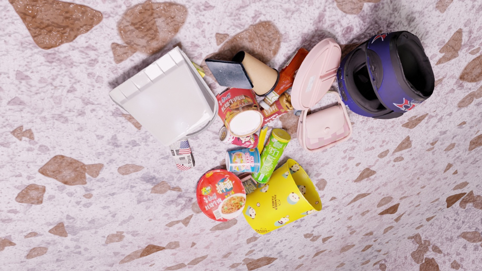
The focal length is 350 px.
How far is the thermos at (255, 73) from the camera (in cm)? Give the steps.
Edges: (239, 50), (269, 92)
Physical size across the line of sight ≈ 14.4 cm
Size in the image = √((269 − 239)² + (92 − 50)²) = 52 px
Depth = focal length × physical size / size in the image = 350 × 14.4 / 52 = 96.9 cm
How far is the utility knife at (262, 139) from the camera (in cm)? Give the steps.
Edges: (266, 125), (259, 153)
Physical size across the line of sight ≈ 10.5 cm
Size in the image = √((266 − 259)² + (153 − 125)²) = 29 px
Depth = focal length × physical size / size in the image = 350 × 10.5 / 29 = 126.7 cm
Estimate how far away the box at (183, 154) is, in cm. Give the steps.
Edges: (177, 141), (187, 170)
Physical size across the line of sight ≈ 10.1 cm
Size in the image = √((187 − 177)² + (170 − 141)²) = 31 px
Depth = focal length × physical size / size in the image = 350 × 10.1 / 31 = 114.0 cm
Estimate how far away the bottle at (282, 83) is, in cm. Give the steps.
Edges: (305, 48), (265, 109)
Physical size across the line of sight ≈ 21.4 cm
Size in the image = √((305 − 265)² + (109 − 48)²) = 73 px
Depth = focal length × physical size / size in the image = 350 × 21.4 / 73 = 102.6 cm
